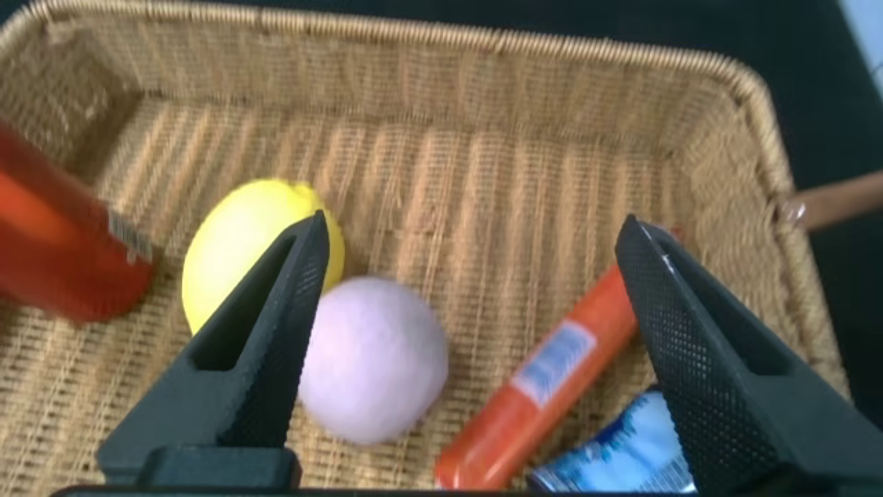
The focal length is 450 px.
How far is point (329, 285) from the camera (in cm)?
21.0
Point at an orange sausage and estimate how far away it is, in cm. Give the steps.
Position in the image: (553, 366)
Endpoints: (520, 369), (566, 411)
Span in the image = √((566 − 520)² + (411 − 369)²) = 62 px
True span ≈ 2.5 cm
Depth = focal length × true span ÷ span in the image = 450 × 2.5 ÷ 62 = 18.1 cm
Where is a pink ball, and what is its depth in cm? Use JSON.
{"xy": [373, 361], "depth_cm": 17.0}
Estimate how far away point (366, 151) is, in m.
0.28
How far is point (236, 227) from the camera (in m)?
0.19
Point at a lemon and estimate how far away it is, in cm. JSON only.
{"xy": [243, 236], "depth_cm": 18.7}
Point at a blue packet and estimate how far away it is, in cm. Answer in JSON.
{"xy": [622, 449], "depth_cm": 16.8}
